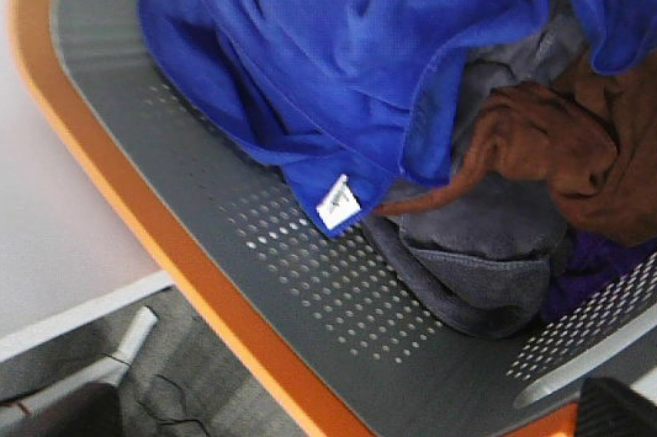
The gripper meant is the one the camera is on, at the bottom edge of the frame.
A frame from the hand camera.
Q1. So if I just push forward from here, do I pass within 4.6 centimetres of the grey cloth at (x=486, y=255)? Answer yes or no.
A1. No

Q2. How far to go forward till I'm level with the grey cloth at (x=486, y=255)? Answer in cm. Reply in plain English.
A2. To be level with the grey cloth at (x=486, y=255), the gripper must still advance 24.1 centimetres.

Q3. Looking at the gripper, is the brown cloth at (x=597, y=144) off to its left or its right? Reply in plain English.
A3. The lateral correction needed for the brown cloth at (x=597, y=144) is to the right.

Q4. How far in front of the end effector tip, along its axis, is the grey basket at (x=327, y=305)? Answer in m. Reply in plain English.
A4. The approach depth from the fingertips to the grey basket at (x=327, y=305) is about 0.233 metres.

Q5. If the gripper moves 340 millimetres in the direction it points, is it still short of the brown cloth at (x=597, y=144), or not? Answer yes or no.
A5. No

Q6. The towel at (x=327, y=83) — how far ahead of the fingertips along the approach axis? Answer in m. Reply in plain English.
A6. Ignoring sideways offset, the towel at (x=327, y=83) is ahead of the fingertips along the approach axis by 0.293 metres.

